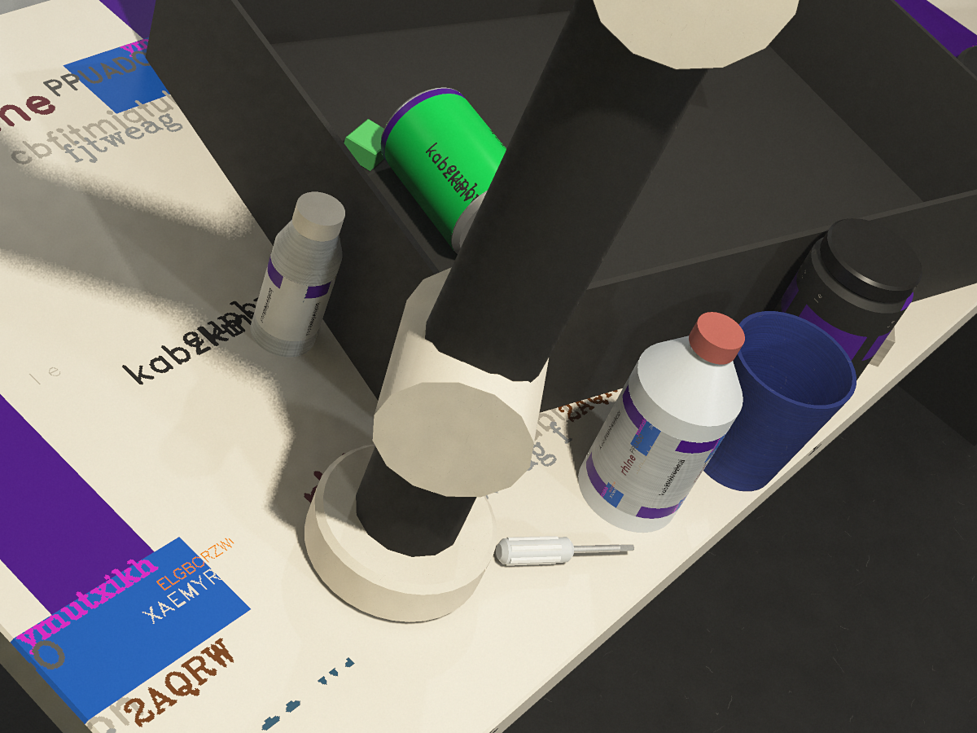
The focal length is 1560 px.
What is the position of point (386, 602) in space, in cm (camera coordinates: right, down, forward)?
(-5.7, 13.2, 86.9)

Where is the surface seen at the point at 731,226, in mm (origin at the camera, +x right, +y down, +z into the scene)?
(194, -112, 1243)

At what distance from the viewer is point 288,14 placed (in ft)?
3.963

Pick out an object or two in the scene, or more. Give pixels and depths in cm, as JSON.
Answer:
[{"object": "can", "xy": [443, 158], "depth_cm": 108.6}, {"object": "bottle", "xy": [300, 277], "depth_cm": 95.1}]

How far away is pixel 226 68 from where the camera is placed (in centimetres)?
106.7

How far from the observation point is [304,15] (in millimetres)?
1218

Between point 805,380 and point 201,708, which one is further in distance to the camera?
point 805,380

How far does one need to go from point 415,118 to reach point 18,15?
1.027 ft

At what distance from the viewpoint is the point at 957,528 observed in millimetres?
2407

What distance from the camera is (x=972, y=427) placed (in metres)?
2.546

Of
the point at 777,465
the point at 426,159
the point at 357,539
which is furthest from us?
the point at 426,159

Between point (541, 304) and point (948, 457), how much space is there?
6.327 feet

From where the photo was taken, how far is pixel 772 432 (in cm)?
99.0

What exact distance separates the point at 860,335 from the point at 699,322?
0.181 metres

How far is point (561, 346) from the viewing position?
98.4 cm

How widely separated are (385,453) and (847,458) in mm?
1753

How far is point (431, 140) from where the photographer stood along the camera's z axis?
3.589 feet

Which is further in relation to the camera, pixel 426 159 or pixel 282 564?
pixel 426 159
